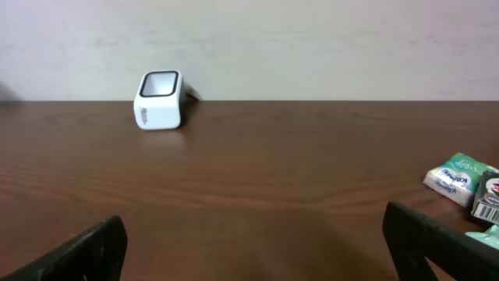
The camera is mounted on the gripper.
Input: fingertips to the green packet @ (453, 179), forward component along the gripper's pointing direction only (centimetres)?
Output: 19.5 cm.
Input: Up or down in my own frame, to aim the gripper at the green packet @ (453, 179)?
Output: Down.
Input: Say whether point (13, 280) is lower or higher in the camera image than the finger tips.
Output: Lower.
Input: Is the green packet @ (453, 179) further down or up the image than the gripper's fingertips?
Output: Up.
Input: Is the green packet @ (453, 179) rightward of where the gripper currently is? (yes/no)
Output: Yes.
